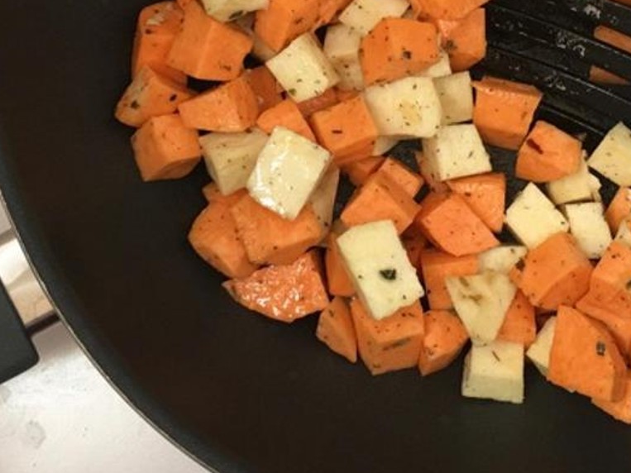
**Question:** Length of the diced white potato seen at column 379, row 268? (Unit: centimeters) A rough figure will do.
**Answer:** In real life, the diced white potato seen at column 379, row 268 is about 3 centimeters long.

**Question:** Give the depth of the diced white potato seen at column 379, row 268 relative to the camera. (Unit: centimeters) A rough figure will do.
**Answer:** From the viewpoint of this photo, the diced white potato seen at column 379, row 268 is 50 centimeters away.

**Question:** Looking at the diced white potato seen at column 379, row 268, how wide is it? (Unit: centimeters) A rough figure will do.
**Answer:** In reality, the diced white potato seen at column 379, row 268 is 2 centimeters wide.

